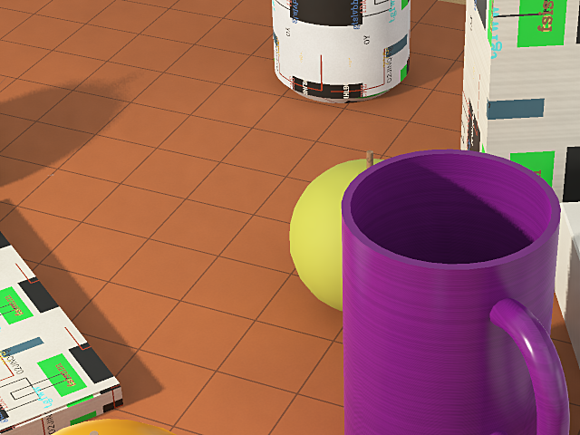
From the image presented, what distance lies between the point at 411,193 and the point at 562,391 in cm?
10.2

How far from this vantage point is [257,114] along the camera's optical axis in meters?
0.733

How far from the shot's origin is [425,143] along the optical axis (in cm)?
70.5

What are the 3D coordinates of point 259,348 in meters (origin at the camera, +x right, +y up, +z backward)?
(-0.012, -0.052, -0.579)

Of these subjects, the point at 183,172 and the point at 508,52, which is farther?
the point at 183,172

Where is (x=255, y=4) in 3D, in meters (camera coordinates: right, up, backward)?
(-0.020, 0.122, -0.838)

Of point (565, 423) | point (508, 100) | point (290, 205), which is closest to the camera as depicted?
point (565, 423)

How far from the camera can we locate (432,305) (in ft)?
1.509

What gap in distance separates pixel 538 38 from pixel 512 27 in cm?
1.2

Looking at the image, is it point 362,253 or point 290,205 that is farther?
point 290,205

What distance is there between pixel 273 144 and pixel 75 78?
0.418 ft

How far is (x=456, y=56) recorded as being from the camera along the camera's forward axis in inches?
30.62

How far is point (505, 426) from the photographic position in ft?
1.617

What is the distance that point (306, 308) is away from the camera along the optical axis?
1.967 feet

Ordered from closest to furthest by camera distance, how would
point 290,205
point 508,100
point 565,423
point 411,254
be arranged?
point 565,423 → point 411,254 → point 508,100 → point 290,205

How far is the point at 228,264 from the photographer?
627 millimetres

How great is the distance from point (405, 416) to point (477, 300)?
0.055 meters

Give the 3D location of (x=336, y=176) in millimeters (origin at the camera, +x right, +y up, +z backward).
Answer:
(18, 16, -574)

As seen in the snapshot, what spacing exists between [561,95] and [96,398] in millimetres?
214

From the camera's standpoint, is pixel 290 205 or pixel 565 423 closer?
pixel 565 423

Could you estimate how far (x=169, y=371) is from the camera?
0.569 meters

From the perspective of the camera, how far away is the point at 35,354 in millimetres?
564

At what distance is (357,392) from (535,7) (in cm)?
16.3
